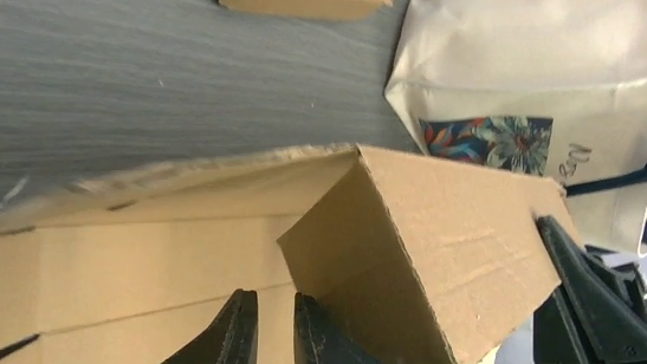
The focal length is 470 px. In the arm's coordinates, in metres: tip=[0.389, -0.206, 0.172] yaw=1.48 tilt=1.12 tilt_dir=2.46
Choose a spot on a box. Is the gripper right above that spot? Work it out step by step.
Box: pixel (421, 252)
Where the gripper would land: (274, 300)
Gap right in the image ≈ -0.001 m
Gap up in the image ≈ 0.017 m
Image right, in the arm's axes = (cos(yaw), sin(yaw)) = (cos(1.48), sin(1.48)) = (0.091, 0.996)
Image up, in the arm's axes = (-sin(yaw), cos(yaw)) = (-0.996, 0.091)
Move = gap right · image right + gap up · image up = -0.001 · (0.091, 0.996) + 0.017 · (-0.996, 0.091) = (-0.017, 0.001) m
New position = tip + move = (0.389, -0.206) + (-0.017, 0.001) = (0.372, -0.205) m
Distance to move = √((-0.017)² + 0.001²) = 0.017 m
Lined up (within 0.02 m)? 0.017 < 0.02, so yes
